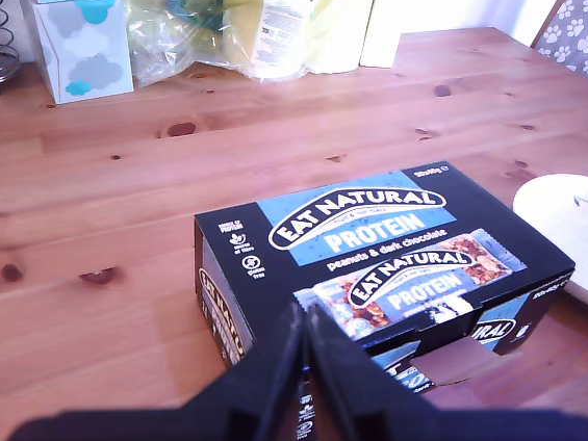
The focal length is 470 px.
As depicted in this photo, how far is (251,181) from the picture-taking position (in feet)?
1.704

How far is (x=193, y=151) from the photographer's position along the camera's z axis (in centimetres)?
55.3

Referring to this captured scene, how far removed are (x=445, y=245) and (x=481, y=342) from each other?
0.073 meters

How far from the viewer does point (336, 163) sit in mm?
560

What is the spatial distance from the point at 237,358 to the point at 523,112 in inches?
24.07

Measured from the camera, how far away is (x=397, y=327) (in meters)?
0.276

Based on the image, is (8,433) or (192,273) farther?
(192,273)

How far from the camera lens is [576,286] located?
1.325 feet

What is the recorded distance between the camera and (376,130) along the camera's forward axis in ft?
2.054

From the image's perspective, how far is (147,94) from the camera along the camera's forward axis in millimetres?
641

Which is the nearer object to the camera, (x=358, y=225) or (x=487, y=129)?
(x=358, y=225)

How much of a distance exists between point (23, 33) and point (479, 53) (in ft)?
2.470

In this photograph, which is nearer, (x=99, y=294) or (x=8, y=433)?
(x=8, y=433)

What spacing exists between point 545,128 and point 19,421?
0.708 m

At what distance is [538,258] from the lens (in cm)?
33.2

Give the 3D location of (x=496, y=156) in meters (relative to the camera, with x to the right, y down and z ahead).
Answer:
(0.260, -0.082, 0.608)

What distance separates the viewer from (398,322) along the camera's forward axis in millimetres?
278

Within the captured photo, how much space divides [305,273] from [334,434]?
209 millimetres

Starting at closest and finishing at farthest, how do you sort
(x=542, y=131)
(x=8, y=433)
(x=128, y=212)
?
(x=8, y=433) < (x=128, y=212) < (x=542, y=131)

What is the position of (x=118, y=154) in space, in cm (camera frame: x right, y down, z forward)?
(-20.0, -7.5, 53.4)

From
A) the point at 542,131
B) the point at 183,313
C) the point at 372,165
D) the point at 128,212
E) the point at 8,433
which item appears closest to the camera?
the point at 8,433

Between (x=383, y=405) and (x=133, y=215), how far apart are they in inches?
16.53

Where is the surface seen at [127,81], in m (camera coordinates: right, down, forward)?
(-0.222, -0.185, 0.627)
